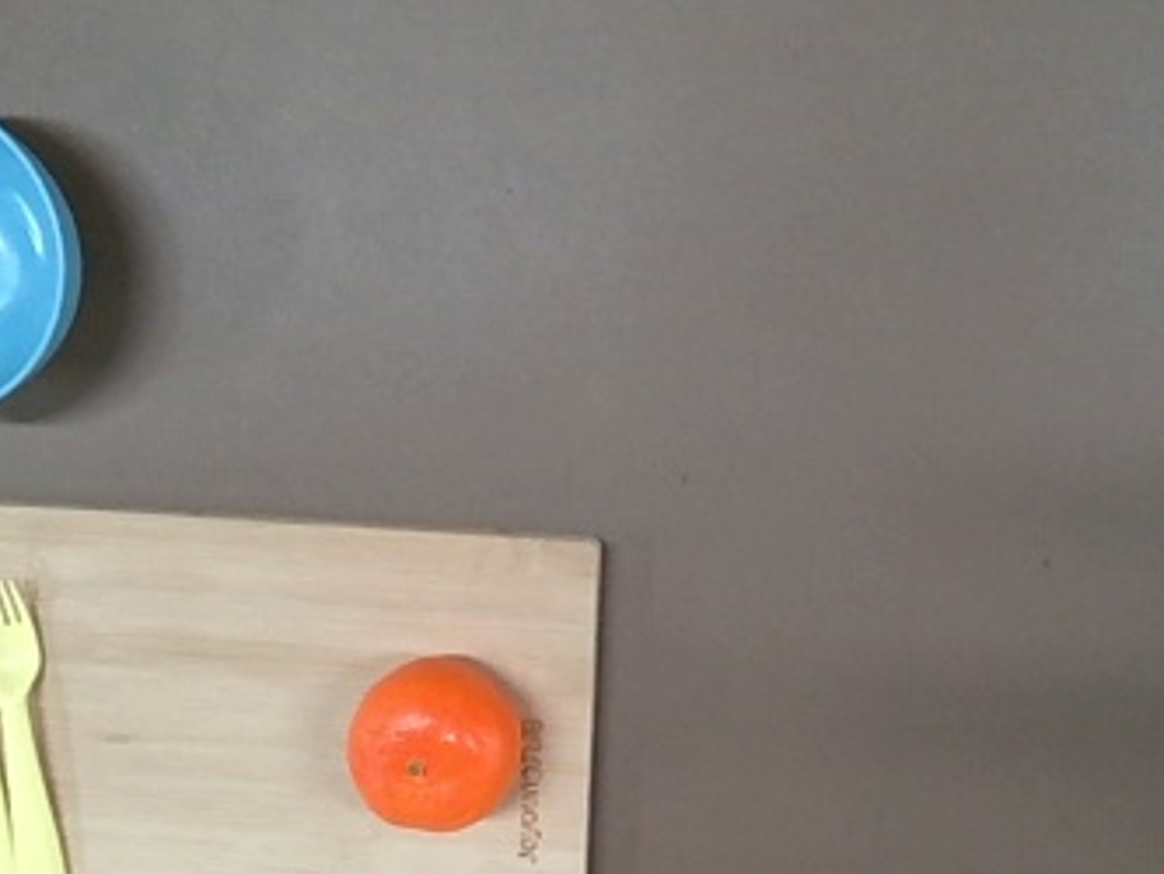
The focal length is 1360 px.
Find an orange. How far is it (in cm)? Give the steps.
Pixel: (438, 718)
Edge pixels: (347, 744), (519, 744)
Apparent size = 519 - 347 = 172 px
True size ≈ 7.2 cm
Depth = focal length × true size / apparent size = 1360 × 7.2 / 172 = 56.9 cm
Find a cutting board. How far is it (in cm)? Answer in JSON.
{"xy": [214, 641], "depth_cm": 62.6}
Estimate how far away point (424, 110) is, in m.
0.588
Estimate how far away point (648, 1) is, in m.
0.575
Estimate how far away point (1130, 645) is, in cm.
61.6
